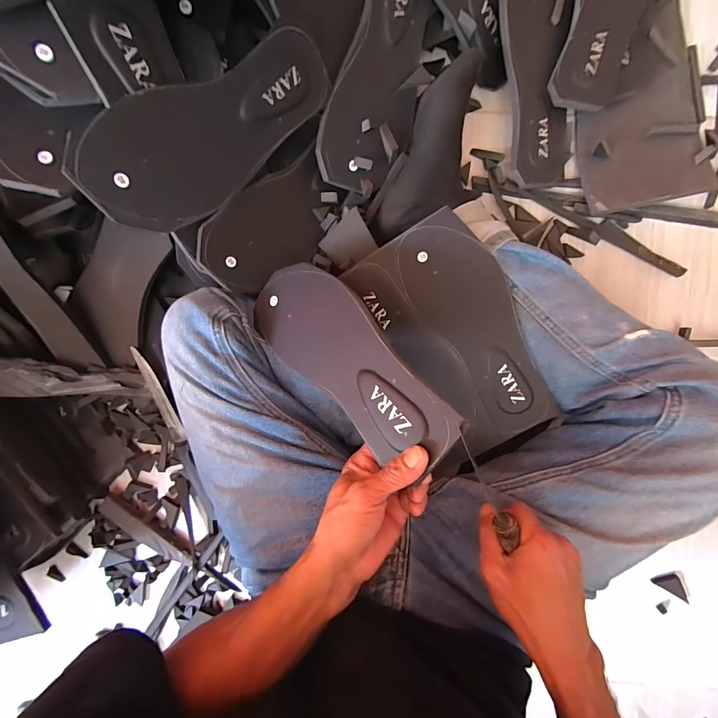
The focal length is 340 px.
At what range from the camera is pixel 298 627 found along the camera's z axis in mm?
263

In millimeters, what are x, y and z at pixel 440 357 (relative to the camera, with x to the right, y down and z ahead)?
(95, -2, 397)

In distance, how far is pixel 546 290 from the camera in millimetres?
369

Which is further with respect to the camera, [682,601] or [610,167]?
[682,601]

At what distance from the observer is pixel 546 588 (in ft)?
0.860

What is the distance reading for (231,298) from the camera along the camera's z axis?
379mm

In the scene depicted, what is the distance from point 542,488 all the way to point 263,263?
1.238 feet

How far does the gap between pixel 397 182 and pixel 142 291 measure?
33.7 centimetres

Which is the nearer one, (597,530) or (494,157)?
(597,530)

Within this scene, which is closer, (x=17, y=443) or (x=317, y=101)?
(x=317, y=101)

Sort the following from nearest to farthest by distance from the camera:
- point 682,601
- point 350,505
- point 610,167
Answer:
point 350,505, point 610,167, point 682,601

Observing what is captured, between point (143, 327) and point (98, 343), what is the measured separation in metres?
0.056

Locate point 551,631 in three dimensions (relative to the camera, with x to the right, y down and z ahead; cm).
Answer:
(14.3, 20.2, 25.4)

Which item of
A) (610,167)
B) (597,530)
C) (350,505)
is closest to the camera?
(350,505)

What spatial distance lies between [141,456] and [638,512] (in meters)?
0.603

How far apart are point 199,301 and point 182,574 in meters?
0.421

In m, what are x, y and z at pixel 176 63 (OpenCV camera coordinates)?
(-0.158, -0.256, 0.296)

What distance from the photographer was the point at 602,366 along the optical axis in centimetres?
34.7

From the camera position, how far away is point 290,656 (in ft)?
0.870

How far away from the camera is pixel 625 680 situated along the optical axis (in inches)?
19.82

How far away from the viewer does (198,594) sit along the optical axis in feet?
1.677

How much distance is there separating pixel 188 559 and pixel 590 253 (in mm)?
710

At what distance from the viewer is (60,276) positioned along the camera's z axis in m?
0.431
